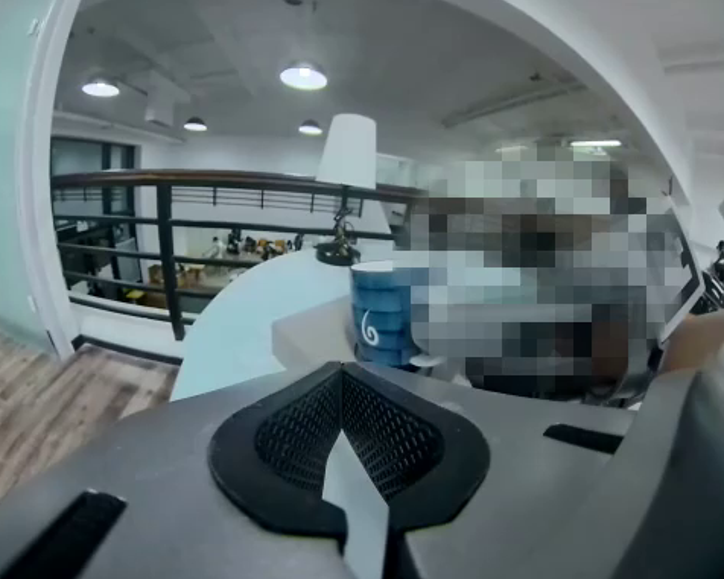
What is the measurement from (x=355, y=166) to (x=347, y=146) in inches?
1.96

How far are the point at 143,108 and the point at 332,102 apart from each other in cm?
359.5

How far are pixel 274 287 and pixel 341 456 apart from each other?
0.317 m

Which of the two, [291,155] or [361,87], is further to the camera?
[291,155]

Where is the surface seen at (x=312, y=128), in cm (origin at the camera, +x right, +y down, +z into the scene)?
(-99.0, -336.1, 402.8)

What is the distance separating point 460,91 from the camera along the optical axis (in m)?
3.289

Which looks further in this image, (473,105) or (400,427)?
(473,105)

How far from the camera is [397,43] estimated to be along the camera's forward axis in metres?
2.150

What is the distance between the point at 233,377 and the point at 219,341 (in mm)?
66

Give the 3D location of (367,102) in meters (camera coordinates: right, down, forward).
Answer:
(0.197, -3.860, 3.869)

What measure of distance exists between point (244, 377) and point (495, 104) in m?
5.717

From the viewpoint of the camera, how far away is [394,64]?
2.661m

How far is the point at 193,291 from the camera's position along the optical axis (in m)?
0.961

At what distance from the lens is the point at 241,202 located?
4.687 meters

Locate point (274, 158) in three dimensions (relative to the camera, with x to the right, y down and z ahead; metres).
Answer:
(-1.992, -2.987, 4.522)

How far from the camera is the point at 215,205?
4.551 meters

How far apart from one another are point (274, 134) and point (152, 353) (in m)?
5.284

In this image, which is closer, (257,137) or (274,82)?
(274,82)

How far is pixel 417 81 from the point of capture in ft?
10.170

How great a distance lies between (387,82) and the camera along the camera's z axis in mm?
3208

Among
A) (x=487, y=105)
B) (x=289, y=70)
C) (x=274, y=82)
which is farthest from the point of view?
(x=487, y=105)

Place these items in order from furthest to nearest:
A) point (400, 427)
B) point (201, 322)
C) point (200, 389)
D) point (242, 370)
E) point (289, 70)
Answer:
point (289, 70)
point (201, 322)
point (242, 370)
point (200, 389)
point (400, 427)

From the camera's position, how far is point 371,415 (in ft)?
0.287
